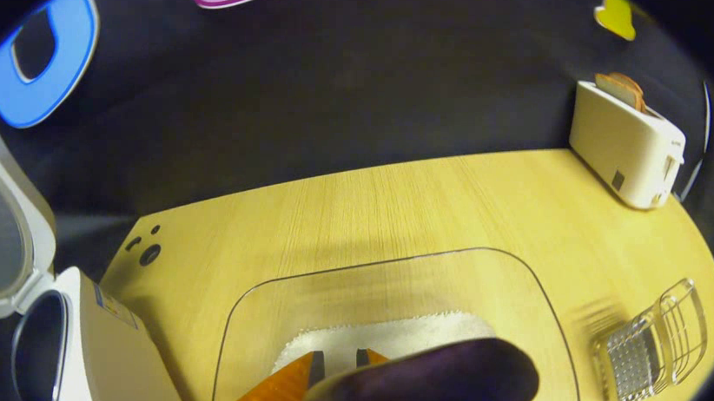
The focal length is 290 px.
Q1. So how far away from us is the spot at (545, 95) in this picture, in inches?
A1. Its depth is about 13.5 in.

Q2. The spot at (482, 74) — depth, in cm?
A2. It's about 32.0 cm away.

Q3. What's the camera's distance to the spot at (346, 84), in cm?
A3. 32.3 cm.

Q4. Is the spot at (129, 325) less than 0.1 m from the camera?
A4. No.

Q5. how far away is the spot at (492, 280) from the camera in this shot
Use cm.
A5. It's roughly 27.0 cm from the lens.

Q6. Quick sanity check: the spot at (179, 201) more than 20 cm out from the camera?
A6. Yes.

